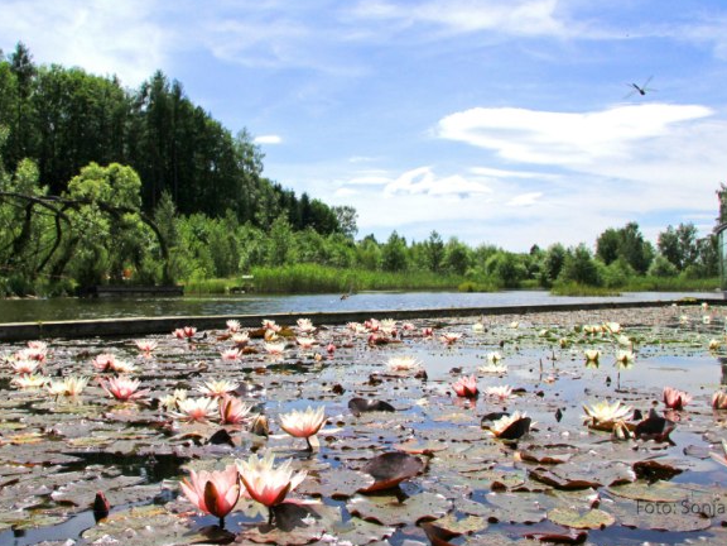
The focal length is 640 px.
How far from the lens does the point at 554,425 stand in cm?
313

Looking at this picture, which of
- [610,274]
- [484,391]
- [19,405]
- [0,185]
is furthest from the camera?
[610,274]

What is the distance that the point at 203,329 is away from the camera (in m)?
8.85

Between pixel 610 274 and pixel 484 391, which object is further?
pixel 610 274

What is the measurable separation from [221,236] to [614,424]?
35600mm

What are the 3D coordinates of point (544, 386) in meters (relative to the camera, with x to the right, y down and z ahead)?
(1.23, 0.77, 4.44)

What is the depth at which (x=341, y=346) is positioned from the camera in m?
6.84

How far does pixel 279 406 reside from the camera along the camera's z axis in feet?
11.6

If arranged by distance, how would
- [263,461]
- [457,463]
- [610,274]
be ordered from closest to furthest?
[263,461], [457,463], [610,274]

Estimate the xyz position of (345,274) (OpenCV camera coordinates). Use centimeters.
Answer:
(-102, 10, 3478)

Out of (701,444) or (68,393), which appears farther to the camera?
(68,393)

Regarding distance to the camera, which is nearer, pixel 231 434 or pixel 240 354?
pixel 231 434

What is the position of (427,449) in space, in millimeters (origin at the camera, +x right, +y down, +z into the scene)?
(253, 705, 2584)

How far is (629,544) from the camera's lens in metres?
1.72

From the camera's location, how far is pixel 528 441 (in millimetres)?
2752

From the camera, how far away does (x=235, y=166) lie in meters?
67.1

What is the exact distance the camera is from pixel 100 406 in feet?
11.4

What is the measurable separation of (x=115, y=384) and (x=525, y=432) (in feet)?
6.83

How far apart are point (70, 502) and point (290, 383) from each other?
2.46 meters

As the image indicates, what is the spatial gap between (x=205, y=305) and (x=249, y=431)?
1525 centimetres

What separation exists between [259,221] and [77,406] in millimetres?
64652

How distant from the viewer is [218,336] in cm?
751

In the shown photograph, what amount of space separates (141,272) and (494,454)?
73.6ft
